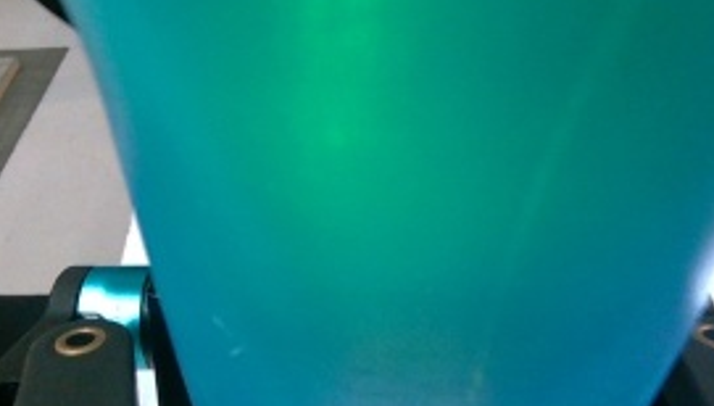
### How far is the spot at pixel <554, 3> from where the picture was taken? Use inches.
1.4 in.

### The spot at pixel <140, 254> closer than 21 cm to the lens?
Nope.

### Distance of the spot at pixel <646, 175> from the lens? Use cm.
4.5 cm.

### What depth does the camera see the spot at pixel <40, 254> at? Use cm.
120.2 cm.

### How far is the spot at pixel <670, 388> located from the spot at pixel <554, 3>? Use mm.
58 mm.

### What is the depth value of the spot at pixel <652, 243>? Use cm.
5.0 cm.

